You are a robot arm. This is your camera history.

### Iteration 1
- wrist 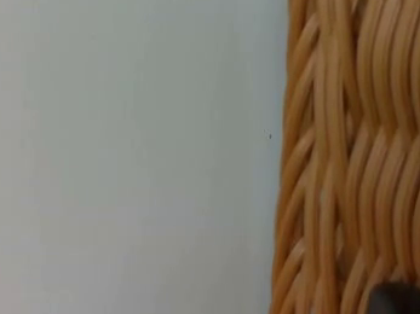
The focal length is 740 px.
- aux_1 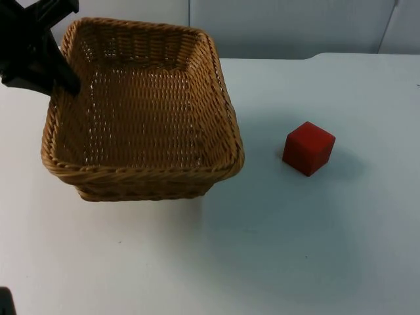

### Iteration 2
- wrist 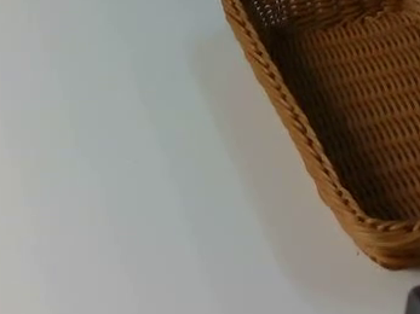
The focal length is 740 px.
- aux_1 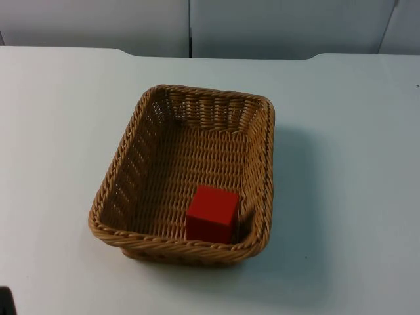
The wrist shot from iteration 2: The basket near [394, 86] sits 23.8 inches from the camera.
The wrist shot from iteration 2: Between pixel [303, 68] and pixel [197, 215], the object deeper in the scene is pixel [303, 68].
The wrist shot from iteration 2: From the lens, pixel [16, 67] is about 26.0 inches away.
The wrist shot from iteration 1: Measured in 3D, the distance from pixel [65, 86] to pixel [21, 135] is 0.8 inches.
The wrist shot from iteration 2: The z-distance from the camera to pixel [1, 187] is 22.1 inches.
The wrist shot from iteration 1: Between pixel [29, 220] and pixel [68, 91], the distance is 1.7 inches.
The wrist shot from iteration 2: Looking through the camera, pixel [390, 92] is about 23.7 inches away.
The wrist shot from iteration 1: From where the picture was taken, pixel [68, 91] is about 9.2 inches away.
